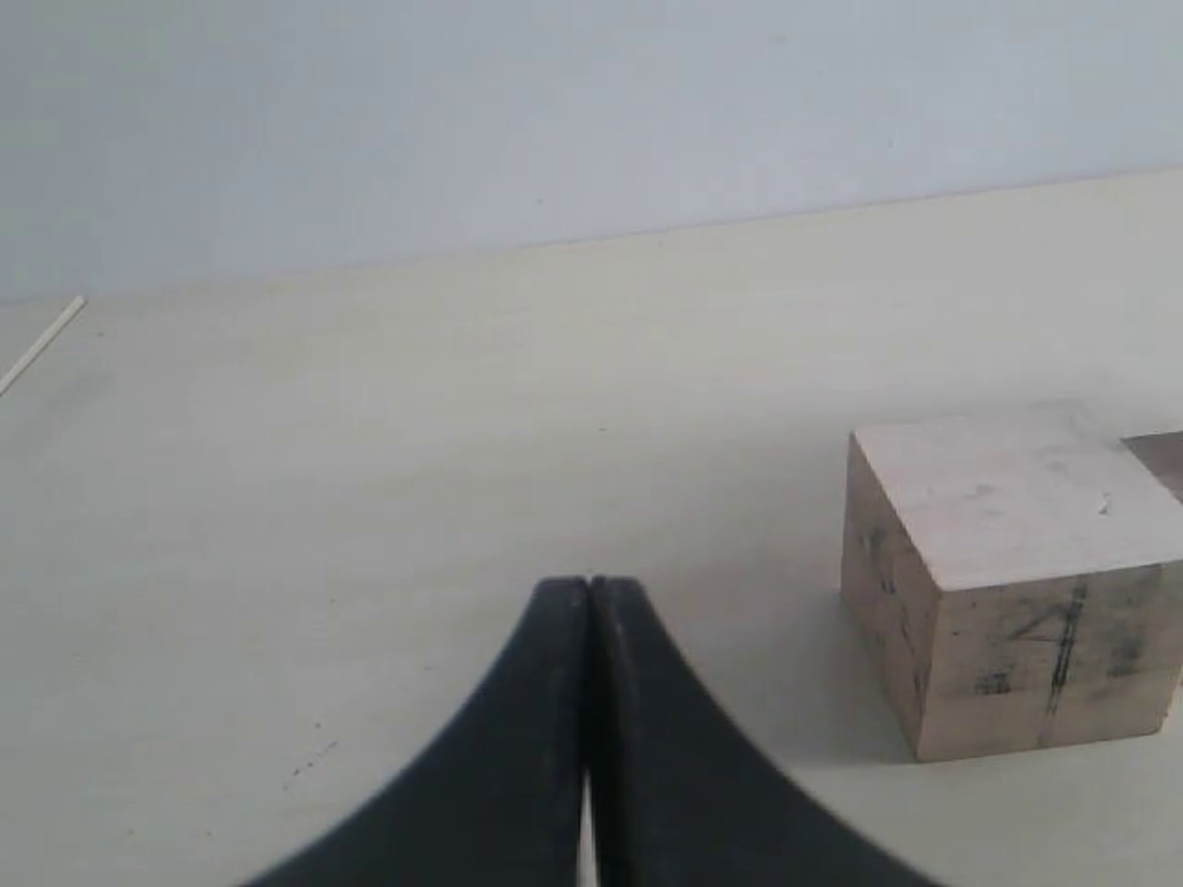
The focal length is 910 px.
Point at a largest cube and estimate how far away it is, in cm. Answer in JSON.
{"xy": [1010, 573], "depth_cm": 25.2}
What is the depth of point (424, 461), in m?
0.47
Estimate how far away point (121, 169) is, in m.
0.65
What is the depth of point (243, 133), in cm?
63.0
